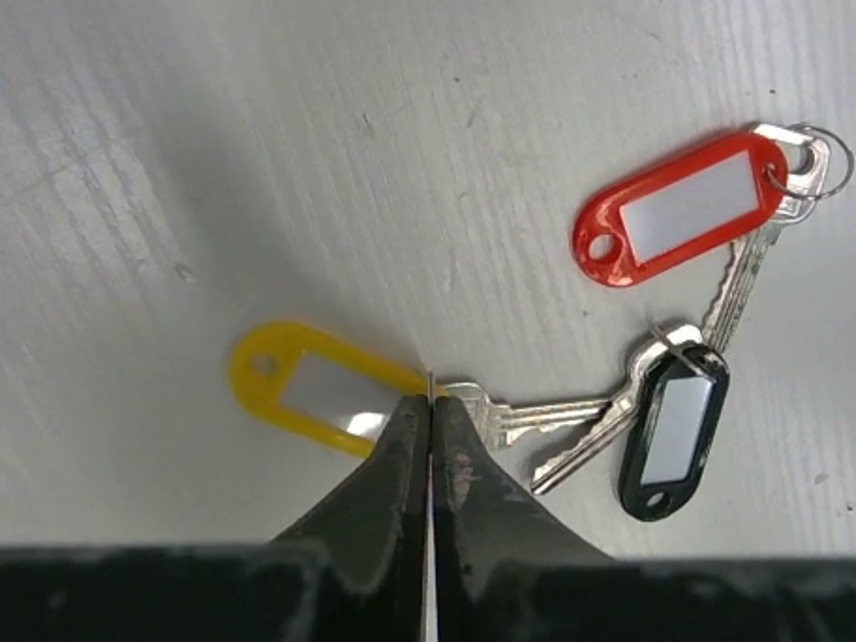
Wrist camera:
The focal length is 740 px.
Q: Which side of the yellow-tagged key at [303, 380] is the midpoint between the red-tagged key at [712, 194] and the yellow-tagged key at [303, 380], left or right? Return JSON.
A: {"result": "right"}
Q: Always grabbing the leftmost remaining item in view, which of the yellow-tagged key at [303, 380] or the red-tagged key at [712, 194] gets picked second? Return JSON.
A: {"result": "the red-tagged key"}
